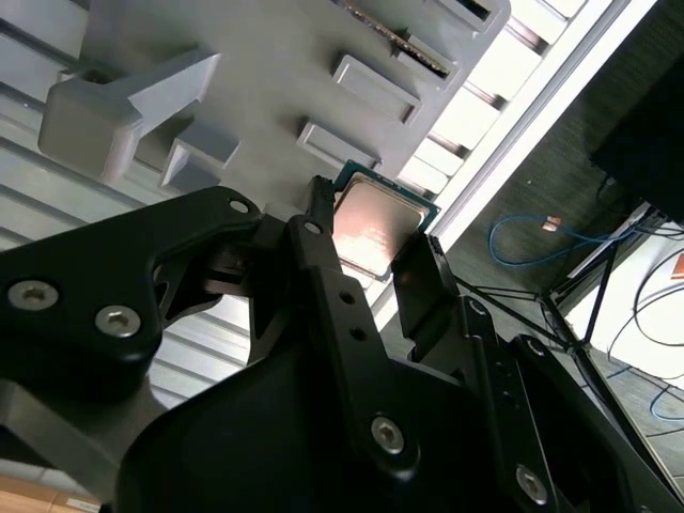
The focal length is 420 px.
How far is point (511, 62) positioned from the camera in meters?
0.269

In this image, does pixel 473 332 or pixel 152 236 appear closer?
pixel 152 236

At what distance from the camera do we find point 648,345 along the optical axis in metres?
1.364

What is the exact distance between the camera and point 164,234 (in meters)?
0.086

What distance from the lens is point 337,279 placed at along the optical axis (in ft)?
0.305

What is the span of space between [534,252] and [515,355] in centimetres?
137.6

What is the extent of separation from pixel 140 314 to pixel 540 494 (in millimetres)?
70

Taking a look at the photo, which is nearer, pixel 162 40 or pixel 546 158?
pixel 162 40

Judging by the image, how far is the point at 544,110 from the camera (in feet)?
0.935

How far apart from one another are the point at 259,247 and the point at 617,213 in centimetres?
142.6

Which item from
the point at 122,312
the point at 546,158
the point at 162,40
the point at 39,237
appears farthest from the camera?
the point at 546,158

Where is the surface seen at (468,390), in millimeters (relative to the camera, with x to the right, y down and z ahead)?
(27, 29, 88)

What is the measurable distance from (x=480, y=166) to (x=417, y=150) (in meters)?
0.049

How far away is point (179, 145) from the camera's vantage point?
0.255m

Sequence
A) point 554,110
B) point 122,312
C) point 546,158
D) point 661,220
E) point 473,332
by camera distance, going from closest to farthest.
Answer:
point 122,312
point 473,332
point 554,110
point 661,220
point 546,158

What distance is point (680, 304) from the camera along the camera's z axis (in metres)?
1.271

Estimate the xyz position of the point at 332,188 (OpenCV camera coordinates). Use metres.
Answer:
(-0.003, -0.022, 0.142)

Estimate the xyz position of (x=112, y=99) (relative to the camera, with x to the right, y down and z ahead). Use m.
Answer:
(-0.083, -0.056, 0.152)

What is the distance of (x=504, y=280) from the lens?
4.668ft

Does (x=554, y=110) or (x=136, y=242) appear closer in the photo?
(x=136, y=242)

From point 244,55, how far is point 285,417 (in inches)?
9.93

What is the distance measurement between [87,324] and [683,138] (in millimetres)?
1219

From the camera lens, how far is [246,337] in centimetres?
40.2
